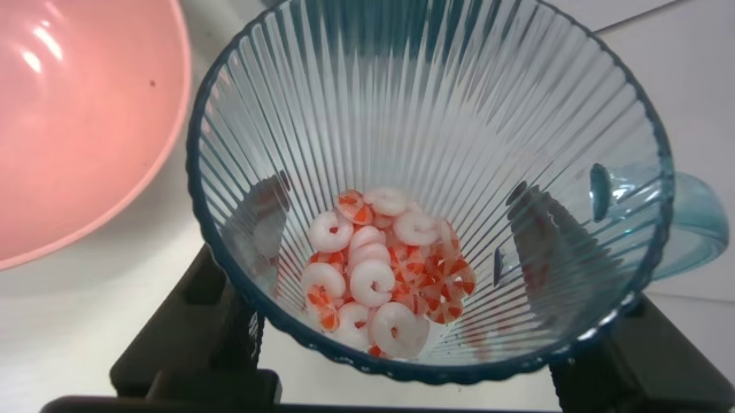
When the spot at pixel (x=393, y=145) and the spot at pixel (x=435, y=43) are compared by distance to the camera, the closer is the spot at pixel (x=435, y=43).
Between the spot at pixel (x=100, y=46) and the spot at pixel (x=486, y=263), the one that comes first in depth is the spot at pixel (x=486, y=263).
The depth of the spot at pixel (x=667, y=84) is 358 mm.
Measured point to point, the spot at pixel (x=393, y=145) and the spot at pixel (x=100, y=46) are 148 mm apart.
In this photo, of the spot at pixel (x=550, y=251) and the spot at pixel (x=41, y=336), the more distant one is the spot at pixel (x=41, y=336).
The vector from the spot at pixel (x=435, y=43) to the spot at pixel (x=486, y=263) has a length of 78 mm.
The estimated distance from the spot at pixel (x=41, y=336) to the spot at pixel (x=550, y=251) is 216 mm.
